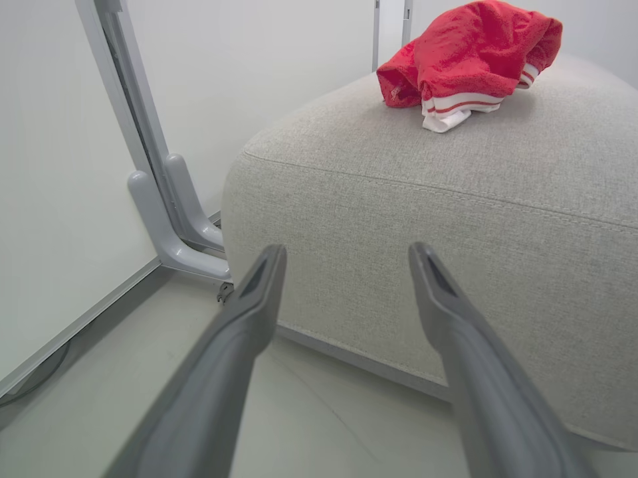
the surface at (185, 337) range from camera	58.8 cm
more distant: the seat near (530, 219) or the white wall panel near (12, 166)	the white wall panel
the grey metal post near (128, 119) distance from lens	53.5 cm
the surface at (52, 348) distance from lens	50.8 cm
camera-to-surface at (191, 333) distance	59.1 cm
